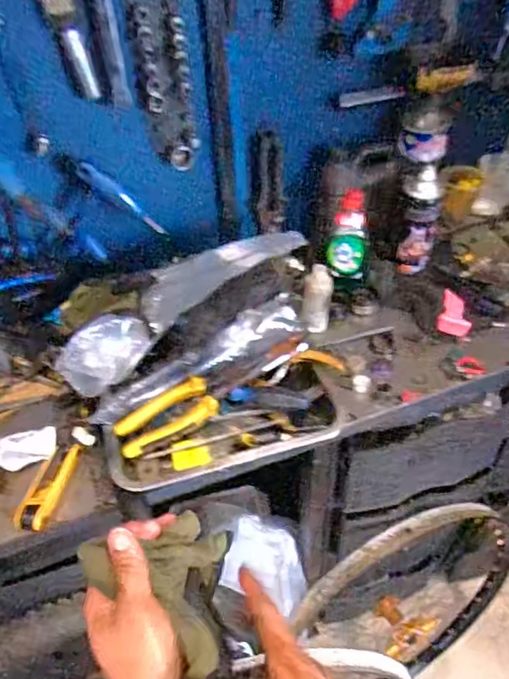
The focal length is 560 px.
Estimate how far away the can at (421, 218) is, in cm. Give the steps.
Edge pixels: (425, 162), (414, 274)
Physical span across the line of sight ≈ 18.7 cm
Apparent span = √((425 - 414)² + (274 - 162)²) = 113 px
Distance = focal length × physical span / apparent span = 560 × 18.7 / 113 = 92.7 cm
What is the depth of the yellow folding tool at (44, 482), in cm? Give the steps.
Edge pixels: (72, 443), (25, 531)
Physical span across the line of sight ≈ 13.0 cm
Apparent span = √((72 - 25)² + (531 - 443)²) = 100 px
Distance = focal length × physical span / apparent span = 560 × 13.0 / 100 = 72.8 cm
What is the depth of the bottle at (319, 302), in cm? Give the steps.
Edge pixels: (320, 264), (313, 333)
Physical span across the line of sight ≈ 11.0 cm
Apparent span = √((320 - 313)² + (333 - 264)²) = 69 px
Distance = focal length × physical span / apparent span = 560 × 11.0 / 69 = 89.3 cm
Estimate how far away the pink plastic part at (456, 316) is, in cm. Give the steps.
Edge pixels: (453, 291), (453, 337)
Physical span across the line of sight ≈ 7.4 cm
Apparent span = 337 - 291 = 46 px
Distance = focal length × physical span / apparent span = 560 × 7.4 / 46 = 90.1 cm
